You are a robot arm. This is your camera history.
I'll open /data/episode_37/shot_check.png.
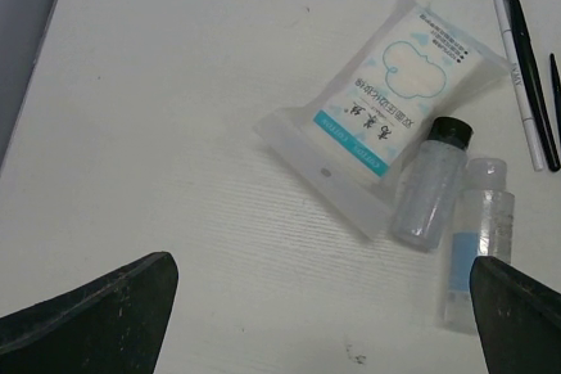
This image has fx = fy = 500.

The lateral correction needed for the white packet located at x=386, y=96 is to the right.
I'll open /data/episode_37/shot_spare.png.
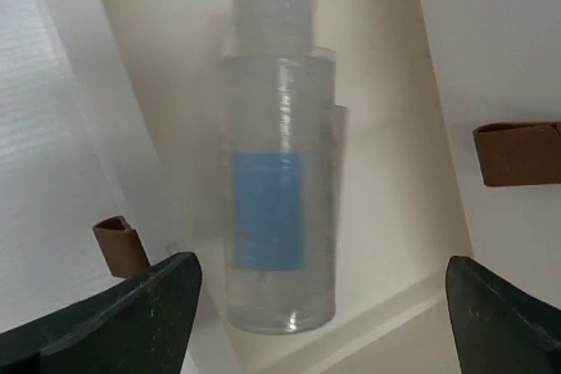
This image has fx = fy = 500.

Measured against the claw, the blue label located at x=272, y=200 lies left.
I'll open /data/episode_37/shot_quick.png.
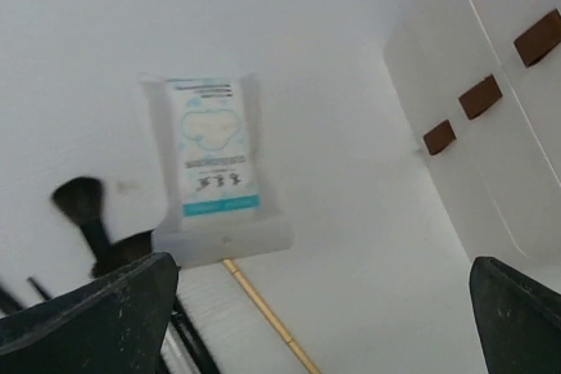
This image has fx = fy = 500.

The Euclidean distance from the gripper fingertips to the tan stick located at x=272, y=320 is 11.0 inches.
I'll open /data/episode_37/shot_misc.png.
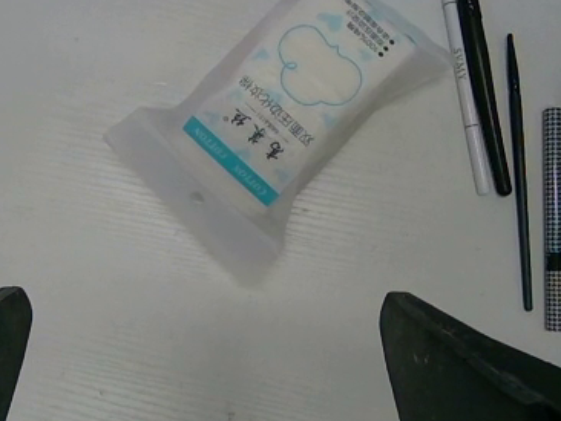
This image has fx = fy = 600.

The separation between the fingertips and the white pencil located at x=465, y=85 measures 10.4 inches.
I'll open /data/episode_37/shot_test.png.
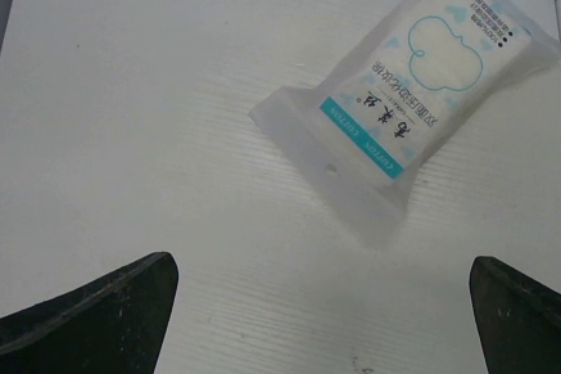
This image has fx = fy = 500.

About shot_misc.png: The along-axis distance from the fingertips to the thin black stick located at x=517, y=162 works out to 6.7 inches.
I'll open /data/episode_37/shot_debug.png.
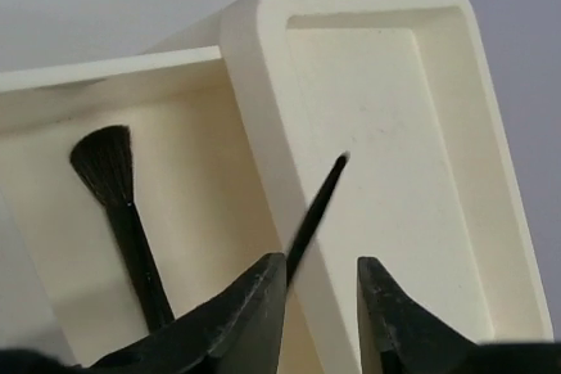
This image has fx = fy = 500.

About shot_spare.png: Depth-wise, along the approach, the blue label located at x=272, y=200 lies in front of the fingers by 1.8 inches.
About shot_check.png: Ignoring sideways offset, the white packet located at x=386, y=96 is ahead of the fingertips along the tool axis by 7.5 inches.
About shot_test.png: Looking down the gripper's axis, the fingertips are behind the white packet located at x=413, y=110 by 5.6 inches.
